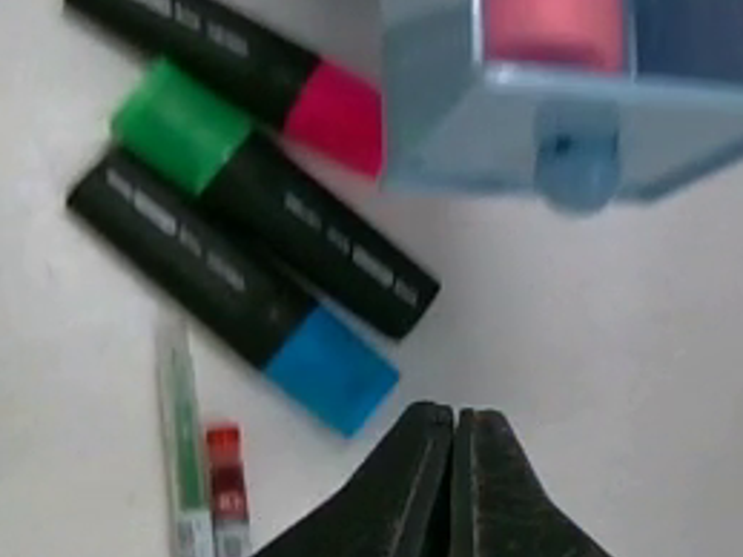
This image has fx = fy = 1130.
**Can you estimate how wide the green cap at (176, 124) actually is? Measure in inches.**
Approximately 1.3 in.

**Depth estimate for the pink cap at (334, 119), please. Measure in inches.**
Close to 13.1 in.

